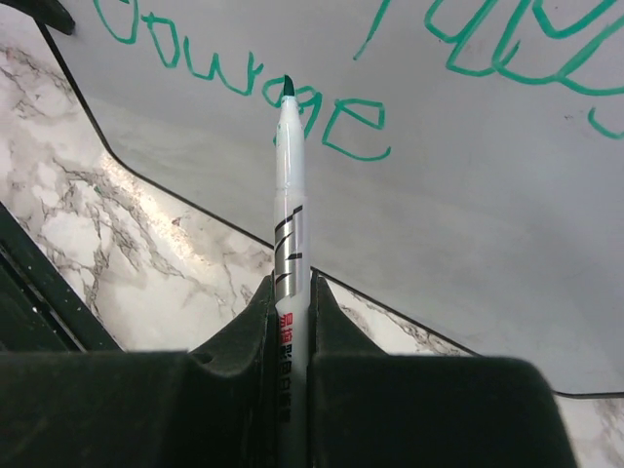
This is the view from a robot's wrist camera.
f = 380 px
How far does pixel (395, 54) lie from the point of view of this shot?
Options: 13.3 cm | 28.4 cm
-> 13.3 cm
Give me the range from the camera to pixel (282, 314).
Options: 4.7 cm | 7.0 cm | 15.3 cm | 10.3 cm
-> 10.3 cm
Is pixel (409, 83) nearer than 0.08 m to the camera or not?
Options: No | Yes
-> No
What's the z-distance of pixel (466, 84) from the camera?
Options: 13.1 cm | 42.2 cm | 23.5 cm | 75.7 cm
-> 13.1 cm
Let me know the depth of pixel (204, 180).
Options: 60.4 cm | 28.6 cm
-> 28.6 cm
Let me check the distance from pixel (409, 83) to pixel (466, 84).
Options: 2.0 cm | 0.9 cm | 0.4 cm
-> 2.0 cm
